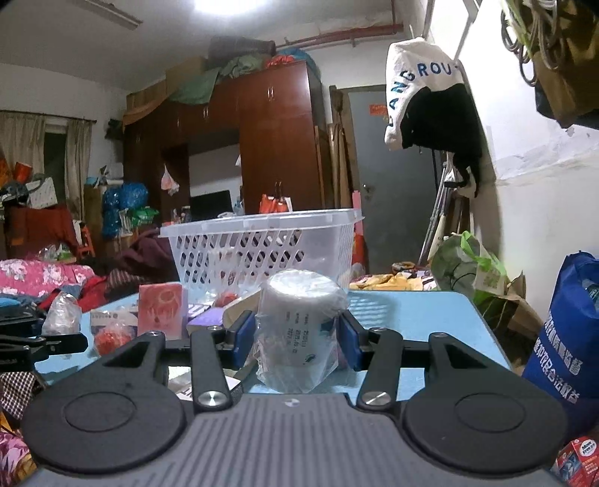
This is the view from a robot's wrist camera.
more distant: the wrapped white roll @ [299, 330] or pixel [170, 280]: Pixel [170, 280].
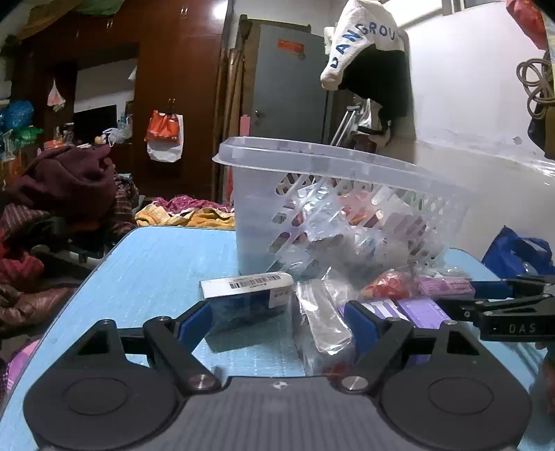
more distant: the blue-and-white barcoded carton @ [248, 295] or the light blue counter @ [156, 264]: The light blue counter.
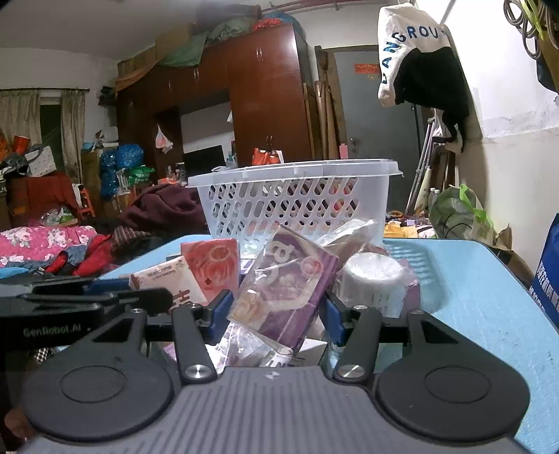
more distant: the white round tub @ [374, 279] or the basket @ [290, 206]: The basket.
